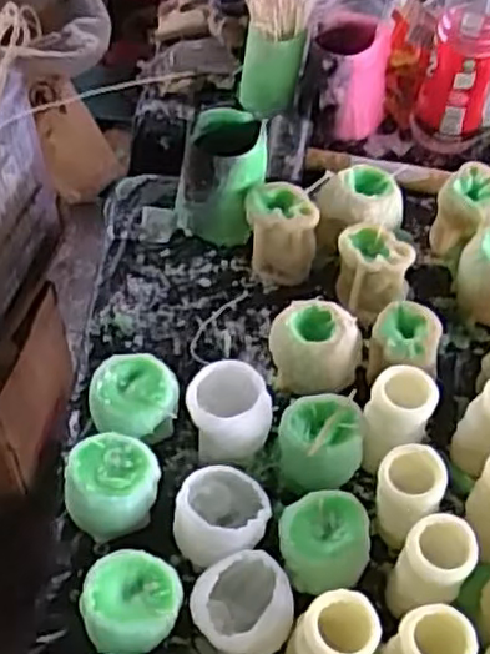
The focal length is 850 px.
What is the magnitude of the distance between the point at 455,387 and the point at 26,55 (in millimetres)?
1095

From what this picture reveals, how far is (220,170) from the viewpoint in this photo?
831 mm

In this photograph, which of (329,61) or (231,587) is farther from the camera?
(329,61)

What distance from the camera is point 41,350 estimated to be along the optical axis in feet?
4.345

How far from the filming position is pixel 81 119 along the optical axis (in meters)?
1.800

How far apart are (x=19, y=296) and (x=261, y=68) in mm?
451

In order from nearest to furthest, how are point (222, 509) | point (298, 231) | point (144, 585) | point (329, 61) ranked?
point (144, 585) → point (222, 509) → point (298, 231) → point (329, 61)

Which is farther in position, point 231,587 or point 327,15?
point 327,15

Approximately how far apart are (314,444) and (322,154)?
42.1 cm

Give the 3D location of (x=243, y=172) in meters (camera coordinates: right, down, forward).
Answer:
(-0.001, -0.146, 0.836)

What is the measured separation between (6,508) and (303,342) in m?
0.833

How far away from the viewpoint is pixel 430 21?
1.004 metres

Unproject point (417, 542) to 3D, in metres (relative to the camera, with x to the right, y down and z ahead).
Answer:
(0.126, 0.158, 0.606)

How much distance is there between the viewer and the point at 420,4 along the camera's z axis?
3.401 ft

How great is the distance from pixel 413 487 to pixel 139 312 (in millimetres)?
334

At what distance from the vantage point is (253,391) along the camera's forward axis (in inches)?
28.16

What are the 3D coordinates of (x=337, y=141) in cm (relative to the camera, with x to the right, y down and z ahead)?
(10.7, -21.2, 100.9)

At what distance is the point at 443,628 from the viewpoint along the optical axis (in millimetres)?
554

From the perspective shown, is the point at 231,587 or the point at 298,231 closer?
the point at 231,587

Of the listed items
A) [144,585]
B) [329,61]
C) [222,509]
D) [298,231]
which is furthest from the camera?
[329,61]

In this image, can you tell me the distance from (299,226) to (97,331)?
217 millimetres

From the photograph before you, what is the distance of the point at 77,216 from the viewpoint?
5.867ft

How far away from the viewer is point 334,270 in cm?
91.5
